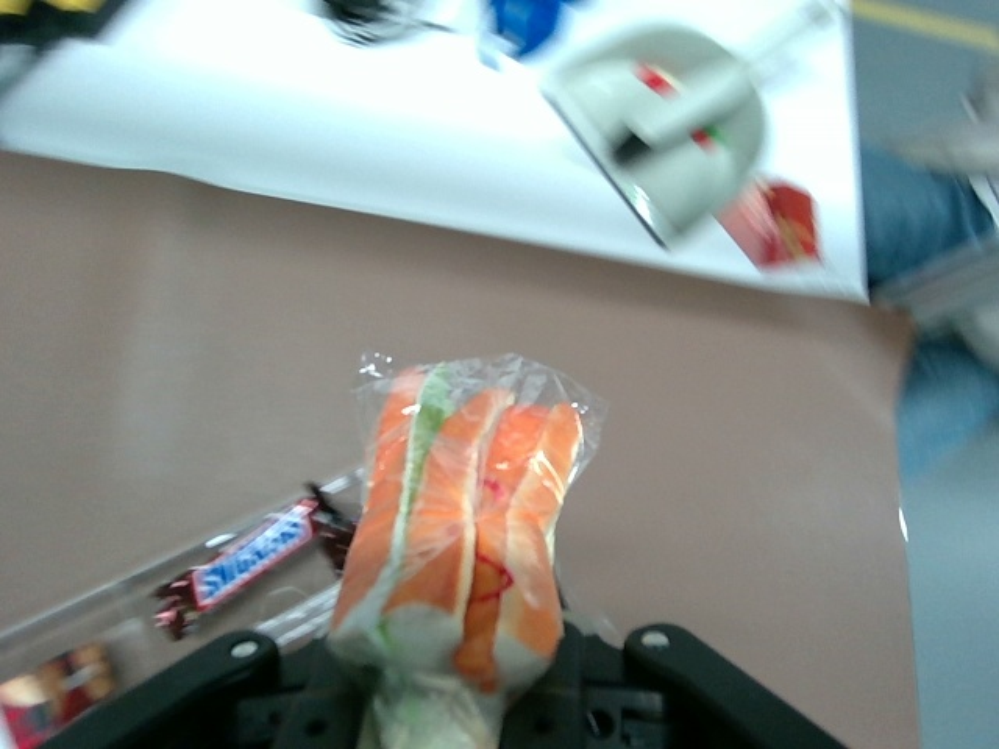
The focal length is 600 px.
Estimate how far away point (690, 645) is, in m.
0.101
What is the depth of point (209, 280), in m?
0.522
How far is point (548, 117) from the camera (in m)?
0.635
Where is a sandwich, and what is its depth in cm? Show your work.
Location: (461, 531)
Edge pixels: (354, 541), (555, 566)
Span in pixels = sqrt((555 - 354)^2 + (566 - 541)^2) = 203 px
Actual span: about 3.7 cm
Depth = focal length * actual span / span in pixels = 600 * 3.7 / 203 = 10.9 cm
